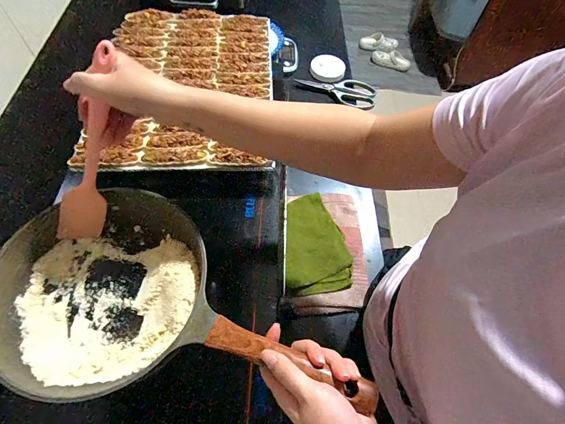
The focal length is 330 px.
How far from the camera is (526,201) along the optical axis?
0.716 feet

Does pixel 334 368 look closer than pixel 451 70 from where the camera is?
Yes

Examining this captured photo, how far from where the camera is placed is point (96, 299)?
16.62 inches

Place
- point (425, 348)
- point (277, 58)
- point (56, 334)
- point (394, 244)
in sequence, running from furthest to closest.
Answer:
point (394, 244), point (277, 58), point (56, 334), point (425, 348)

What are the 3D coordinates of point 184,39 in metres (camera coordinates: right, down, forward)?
(-0.206, -0.366, 0.682)

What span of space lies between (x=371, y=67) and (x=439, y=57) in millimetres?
437

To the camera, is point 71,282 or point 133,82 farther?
point 71,282

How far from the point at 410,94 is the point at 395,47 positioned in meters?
0.442

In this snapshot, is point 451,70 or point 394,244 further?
point 451,70

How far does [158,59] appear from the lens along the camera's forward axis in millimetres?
659

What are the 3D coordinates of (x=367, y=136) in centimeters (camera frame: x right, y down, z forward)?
(9.3, -8.3, 35.8)

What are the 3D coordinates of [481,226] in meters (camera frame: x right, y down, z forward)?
(0.146, 0.010, 0.242)

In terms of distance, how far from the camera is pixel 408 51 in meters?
2.218

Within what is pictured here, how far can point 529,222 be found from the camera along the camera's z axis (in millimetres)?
212

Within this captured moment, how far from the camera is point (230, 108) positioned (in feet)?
1.169

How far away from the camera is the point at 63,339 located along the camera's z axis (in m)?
0.396

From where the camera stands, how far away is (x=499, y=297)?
22.2 cm

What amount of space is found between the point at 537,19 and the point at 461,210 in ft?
7.083

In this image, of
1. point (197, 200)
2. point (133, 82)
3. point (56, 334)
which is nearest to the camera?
point (133, 82)

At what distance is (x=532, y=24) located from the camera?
1.794 metres

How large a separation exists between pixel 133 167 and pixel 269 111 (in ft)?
0.883

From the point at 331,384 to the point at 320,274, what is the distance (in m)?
0.265

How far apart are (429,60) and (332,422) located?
240.7 centimetres
